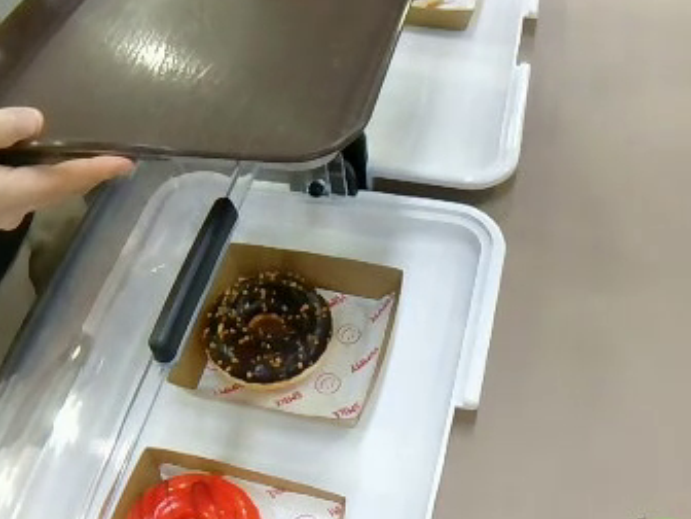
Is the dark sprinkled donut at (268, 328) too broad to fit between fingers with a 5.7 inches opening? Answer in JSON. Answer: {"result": false}
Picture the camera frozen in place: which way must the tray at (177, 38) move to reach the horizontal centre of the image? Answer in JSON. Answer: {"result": "right"}
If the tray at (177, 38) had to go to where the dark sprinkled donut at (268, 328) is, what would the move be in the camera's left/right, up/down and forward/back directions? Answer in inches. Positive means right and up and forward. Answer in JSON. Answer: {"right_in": 2.0, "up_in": -7.3, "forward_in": 3.6}
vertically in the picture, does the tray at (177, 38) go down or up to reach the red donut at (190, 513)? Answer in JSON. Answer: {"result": "down"}
